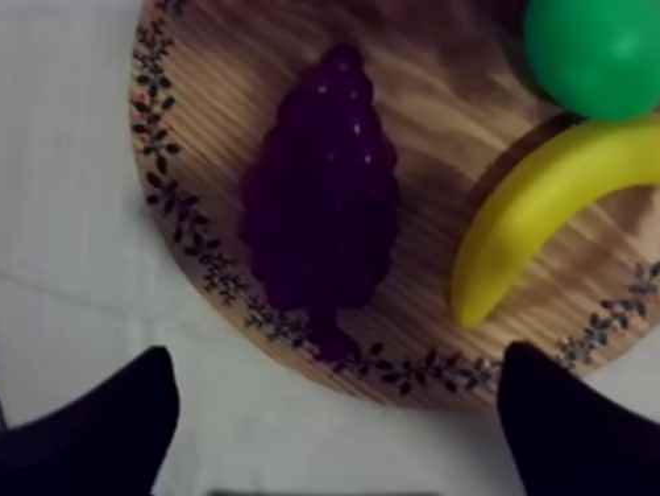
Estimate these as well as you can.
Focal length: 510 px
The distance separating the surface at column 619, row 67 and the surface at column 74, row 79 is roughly 26 centimetres.
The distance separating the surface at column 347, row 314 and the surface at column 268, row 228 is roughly 7 centimetres.
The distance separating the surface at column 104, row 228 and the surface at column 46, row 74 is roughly 10 centimetres.
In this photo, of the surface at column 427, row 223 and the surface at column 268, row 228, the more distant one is the surface at column 427, row 223.
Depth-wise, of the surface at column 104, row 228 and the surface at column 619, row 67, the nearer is the surface at column 619, row 67.
